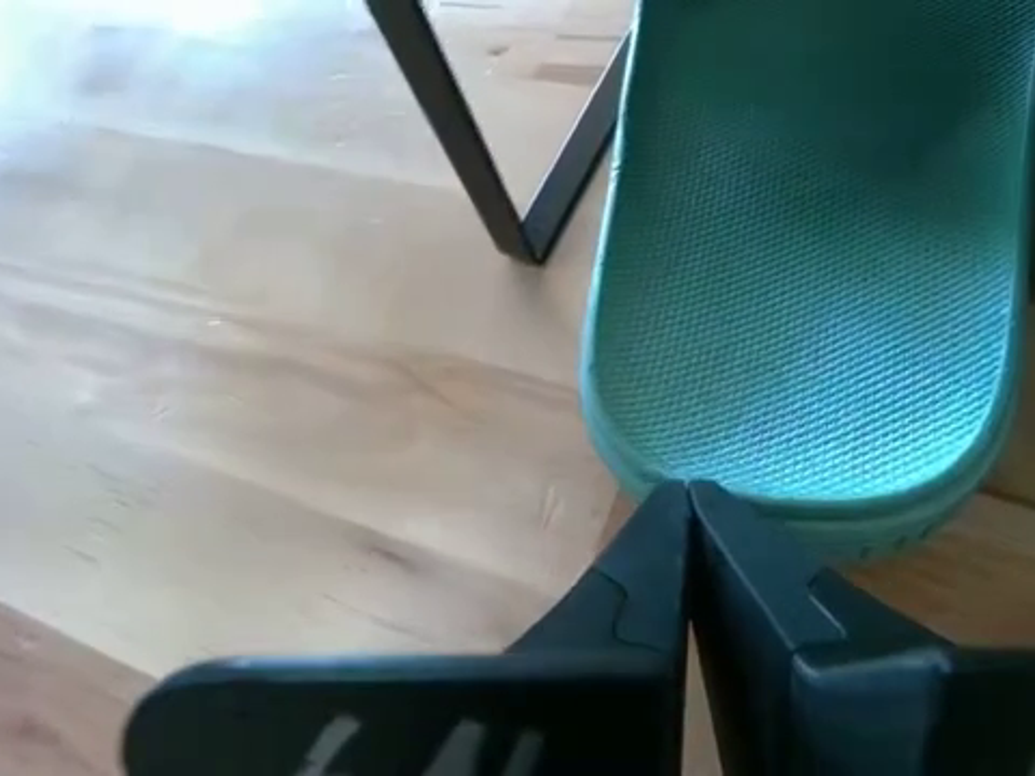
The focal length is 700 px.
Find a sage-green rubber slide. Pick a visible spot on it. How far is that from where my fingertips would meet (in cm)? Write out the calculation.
Where the fingertips would meet: pixel (691, 509), depth ≈ 10.9 cm
Sage-green rubber slide: pixel (801, 335), depth ≈ 14.3 cm
Forward = object depth − fingertip depth = 14.3 − 10.9 = 3.4 cm
Right of the fingertips ≈ 2.6 cm
Down from the fingertips ≈ -3.0 cm
Total distance = √(forward² + right² + down²) = √(3.4² + 2.6² + (-3.0)²) = 5.2 cm
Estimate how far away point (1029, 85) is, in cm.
15.8
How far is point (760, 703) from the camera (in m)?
0.068
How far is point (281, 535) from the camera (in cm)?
16.2
